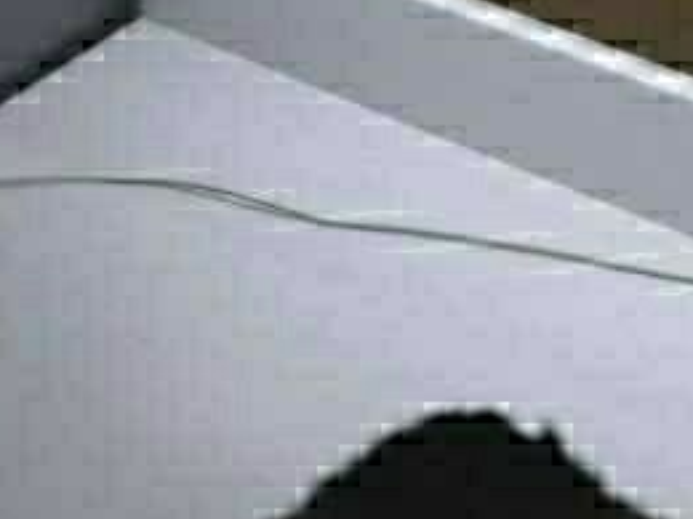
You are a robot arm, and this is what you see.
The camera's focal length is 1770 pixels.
<question>Please estimate how far point (307, 310) lies from point (350, 121). Measure in cm. Leave out the unit.</question>
<answer>18.8</answer>
<question>Point (350, 121) and point (595, 1): which of them is farther from the lens?</question>
<answer>point (350, 121)</answer>
<question>What is the depth value of point (435, 102), in cm? Leave out the unit.</question>
<answer>110.5</answer>
